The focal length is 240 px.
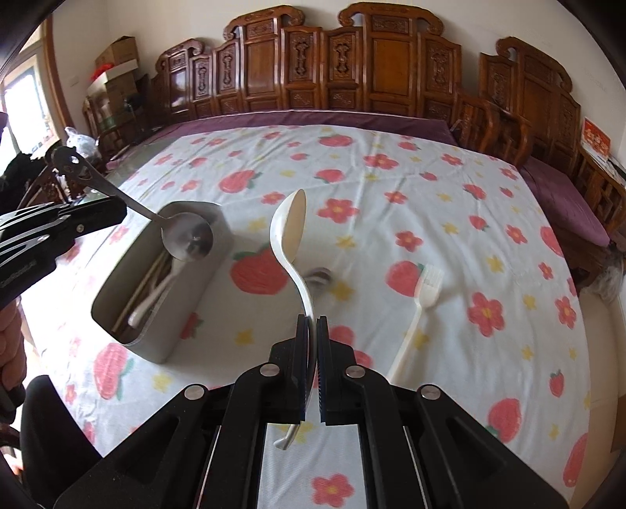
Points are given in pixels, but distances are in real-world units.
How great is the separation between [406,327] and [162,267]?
0.323m

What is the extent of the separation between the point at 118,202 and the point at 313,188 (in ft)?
1.005

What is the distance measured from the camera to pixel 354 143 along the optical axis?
48.9 centimetres

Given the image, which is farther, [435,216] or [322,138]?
[322,138]

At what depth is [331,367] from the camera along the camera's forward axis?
8.5cm

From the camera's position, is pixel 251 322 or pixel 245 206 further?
pixel 245 206

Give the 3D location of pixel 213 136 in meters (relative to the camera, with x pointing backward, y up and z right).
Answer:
(-0.630, 0.396, -0.305)

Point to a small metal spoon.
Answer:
(187, 236)

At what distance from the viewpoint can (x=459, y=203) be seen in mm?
339

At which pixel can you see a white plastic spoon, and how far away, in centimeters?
(290, 231), 15.0 centimeters

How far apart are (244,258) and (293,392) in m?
0.244

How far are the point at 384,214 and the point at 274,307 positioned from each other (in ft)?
0.660

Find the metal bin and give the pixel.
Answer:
(129, 313)

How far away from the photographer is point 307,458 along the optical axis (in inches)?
6.07

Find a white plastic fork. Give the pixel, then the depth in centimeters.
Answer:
(420,302), 23.9 centimeters

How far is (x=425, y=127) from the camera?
832 millimetres

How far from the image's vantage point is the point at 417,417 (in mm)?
61

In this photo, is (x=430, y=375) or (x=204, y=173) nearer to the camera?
(x=430, y=375)

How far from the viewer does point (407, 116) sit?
947 mm

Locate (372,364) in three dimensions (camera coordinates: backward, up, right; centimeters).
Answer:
(-20.4, -9.2, 5.6)

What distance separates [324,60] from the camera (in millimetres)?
896
